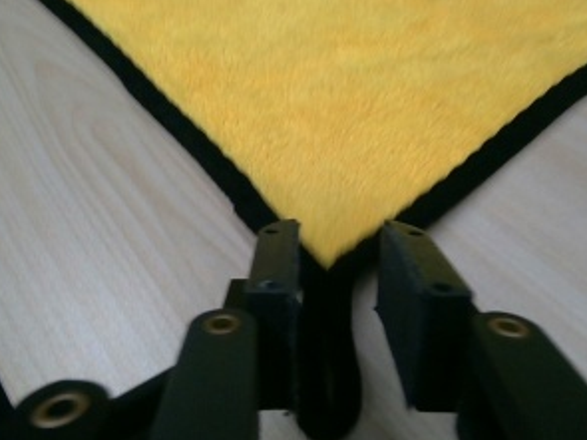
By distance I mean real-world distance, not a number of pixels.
Distance from the point at [552, 102] to the point at [406, 287]?
Answer: 131mm
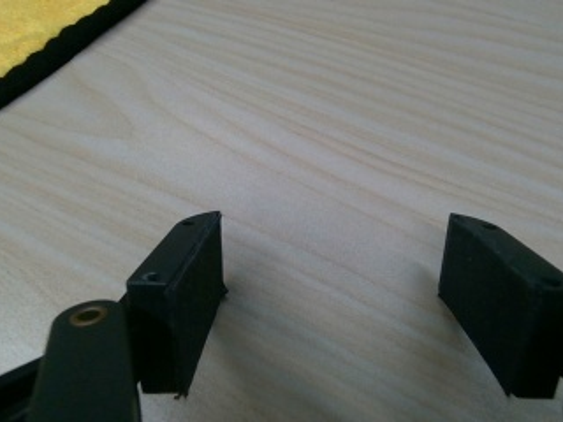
Distance from the point at [352, 50] to the point at [30, 64]?
Answer: 133mm
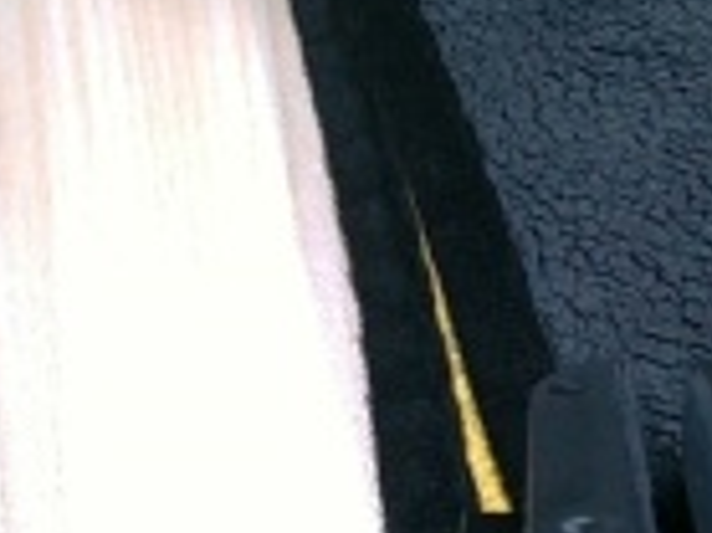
Distance from the point at [437, 366] to the point at [566, 74]?
Answer: 46mm
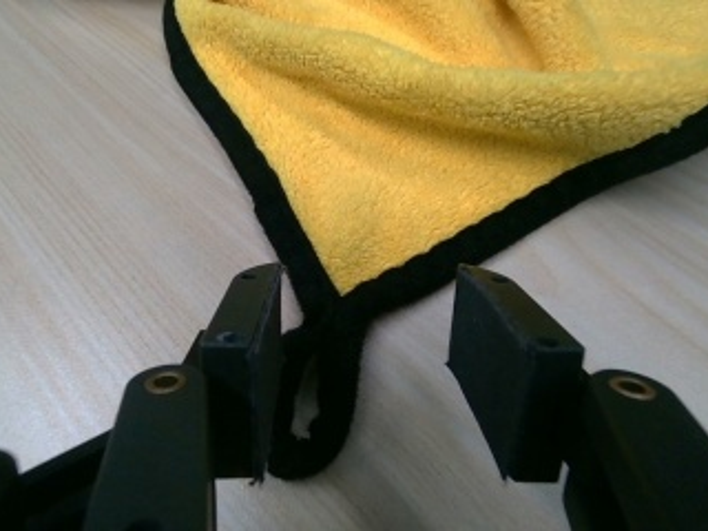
Distance from the point at [158, 392] to the point at [490, 297]?
Answer: 55mm
